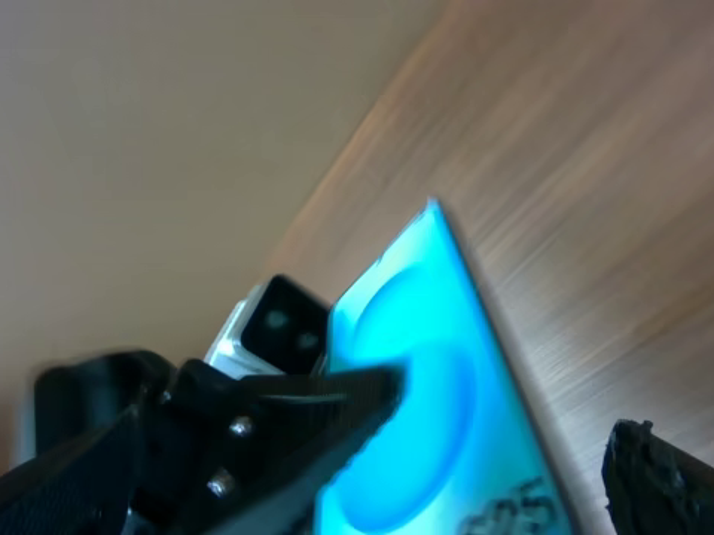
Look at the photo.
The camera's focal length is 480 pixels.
Prompt: Find the distance between the point at (531,228) and the point at (148,179). (Unit: centimetres) Digits only.
Response: 40.6

Prompt: Find the distance between the point at (150,141) and the point at (130,387). (Unit: centimetres) Digits only.
Response: 33.3

Prompt: Find the distance between the point at (34,63) and the point at (214,459). (Unit: centimetres) Digits only.
Response: 39.8

Prompt: The point at (130,387) closer than 40 cm to the lens?
Response: Yes.

Prompt: Report the depth value at the point at (162,280). (Unit: centimetres) Digits only.
Response: 68.0

Prompt: When you look at this photo, can you tell me which of the two, the point at (531,228) or the point at (148,179), is positioned farther away from the camera that took it?
Response: point at (148,179)

Prompt: Need depth of the point at (150,141) from the camera. (Unit: centimetres) Digits only.
Response: 50.1

Prompt: Tell me which of the point at (214,459) and the point at (34,63) sits nearer to the lens.
Response: point at (214,459)

